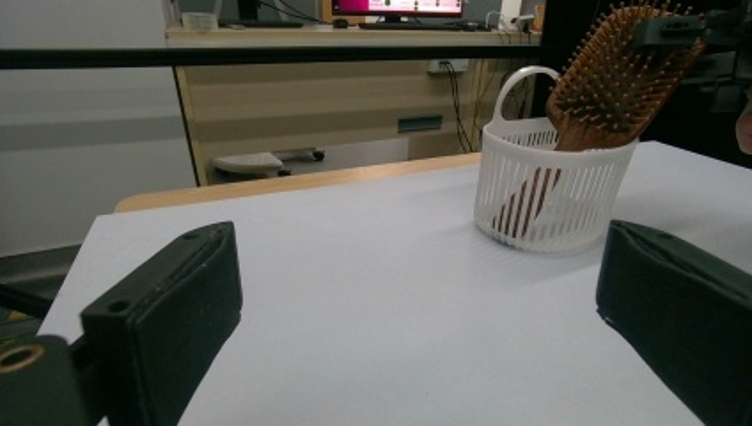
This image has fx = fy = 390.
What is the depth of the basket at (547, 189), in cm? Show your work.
Physical span ≈ 12.2 cm
Edge pixels: (483, 141), (618, 187)
Span in the image = sqrt((618 - 483)^2 + (187 - 141)^2) = 143 px
Depth = focal length * physical span / span in the image = 390 * 12.2 / 143 = 33.3 cm
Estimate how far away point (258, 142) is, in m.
1.426
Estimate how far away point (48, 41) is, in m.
1.025
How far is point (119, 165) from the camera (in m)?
1.231
